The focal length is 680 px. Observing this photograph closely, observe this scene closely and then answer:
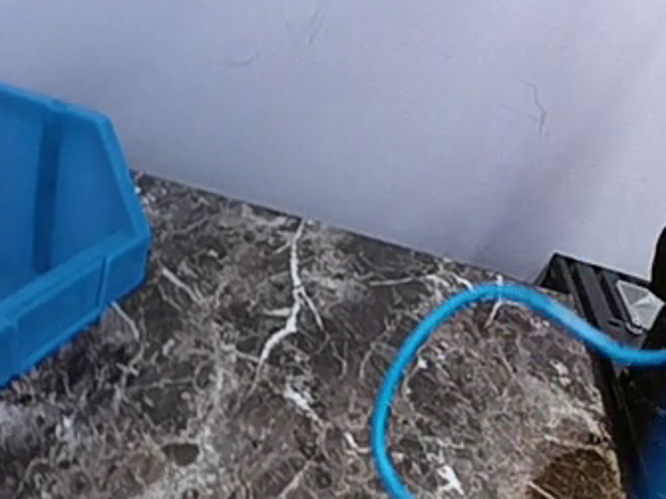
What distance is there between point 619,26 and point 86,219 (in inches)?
18.11

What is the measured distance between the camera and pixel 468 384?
410 mm

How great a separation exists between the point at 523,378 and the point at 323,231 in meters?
0.202

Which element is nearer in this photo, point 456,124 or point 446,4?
point 446,4

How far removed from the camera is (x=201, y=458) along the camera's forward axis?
0.302 metres

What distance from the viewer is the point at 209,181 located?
0.643 m

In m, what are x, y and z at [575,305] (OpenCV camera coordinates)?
(0.202, 0.046, 0.543)

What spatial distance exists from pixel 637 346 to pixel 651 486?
0.510ft

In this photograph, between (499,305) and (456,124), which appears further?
(456,124)

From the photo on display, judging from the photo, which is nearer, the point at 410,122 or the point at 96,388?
the point at 96,388

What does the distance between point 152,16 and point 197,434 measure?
41.1cm

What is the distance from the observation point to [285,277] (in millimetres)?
468

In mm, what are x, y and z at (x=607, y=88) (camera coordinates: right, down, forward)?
(246, -137, 562)

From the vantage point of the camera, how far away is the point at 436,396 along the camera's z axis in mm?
392

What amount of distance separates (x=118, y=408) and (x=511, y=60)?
1.412 ft

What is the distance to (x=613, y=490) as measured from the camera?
0.351 metres

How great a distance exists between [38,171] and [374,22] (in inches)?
12.76

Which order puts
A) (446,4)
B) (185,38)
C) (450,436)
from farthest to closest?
(185,38)
(446,4)
(450,436)

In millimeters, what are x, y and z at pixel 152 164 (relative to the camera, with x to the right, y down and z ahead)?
(-174, -83, 641)

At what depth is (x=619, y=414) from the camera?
1.359 feet

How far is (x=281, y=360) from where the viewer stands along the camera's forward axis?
38.5 centimetres

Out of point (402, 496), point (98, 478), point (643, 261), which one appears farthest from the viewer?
point (643, 261)

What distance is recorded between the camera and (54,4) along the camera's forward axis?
22.87 inches
